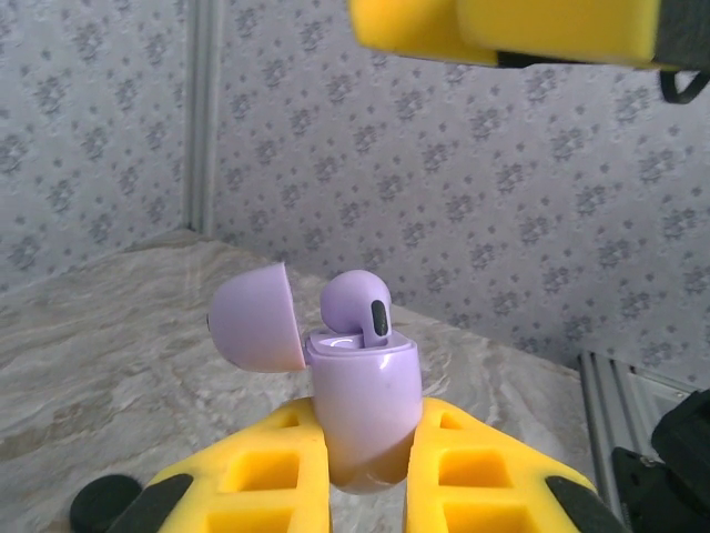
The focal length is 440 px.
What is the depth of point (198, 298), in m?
0.609
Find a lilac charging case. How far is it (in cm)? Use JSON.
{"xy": [366, 388], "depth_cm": 7.3}
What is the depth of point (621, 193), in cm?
59.8
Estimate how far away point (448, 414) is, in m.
0.081
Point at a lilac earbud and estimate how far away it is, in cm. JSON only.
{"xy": [356, 300], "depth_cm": 8.2}
